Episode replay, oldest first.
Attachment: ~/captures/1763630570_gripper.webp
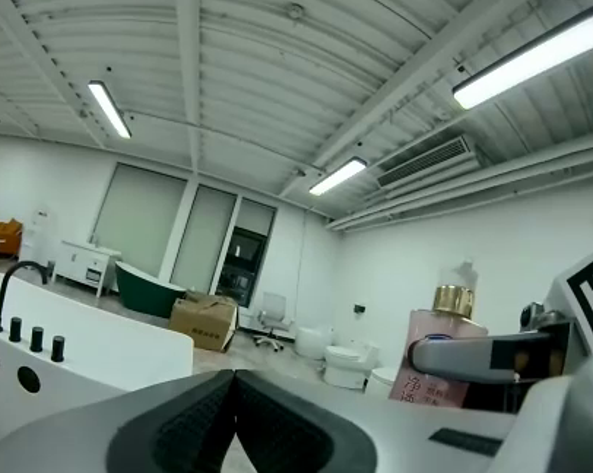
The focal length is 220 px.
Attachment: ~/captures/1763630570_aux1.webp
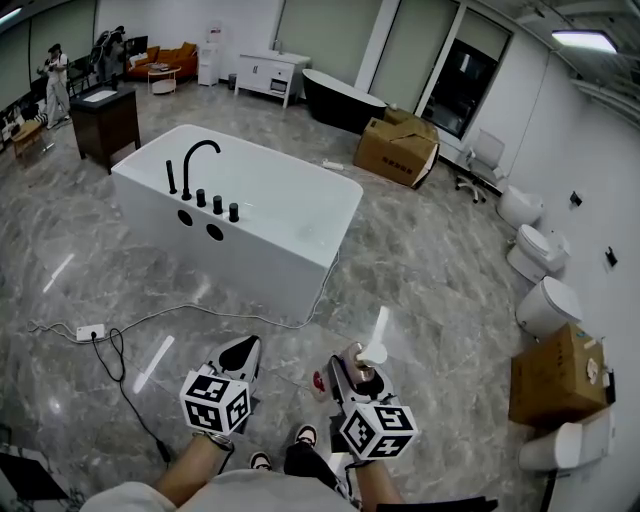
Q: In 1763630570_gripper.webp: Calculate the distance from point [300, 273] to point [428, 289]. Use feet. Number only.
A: 7.6
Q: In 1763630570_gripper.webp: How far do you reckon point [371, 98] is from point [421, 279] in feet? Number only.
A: 7.8
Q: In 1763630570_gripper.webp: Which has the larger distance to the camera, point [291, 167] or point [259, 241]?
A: point [259, 241]
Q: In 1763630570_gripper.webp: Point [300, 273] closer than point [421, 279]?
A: No
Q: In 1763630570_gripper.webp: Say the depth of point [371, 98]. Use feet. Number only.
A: 6.4
